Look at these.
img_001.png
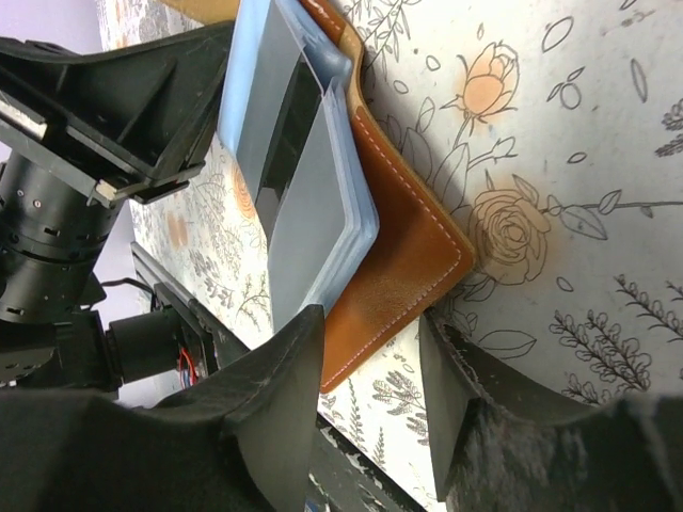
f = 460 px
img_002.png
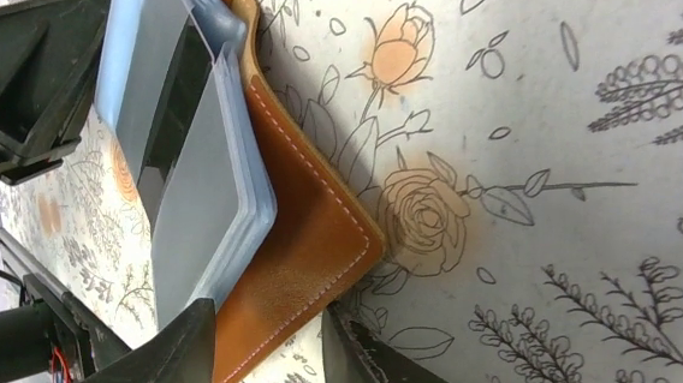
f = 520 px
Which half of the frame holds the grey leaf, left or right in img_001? Right.
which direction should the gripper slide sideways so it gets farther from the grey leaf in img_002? Left.
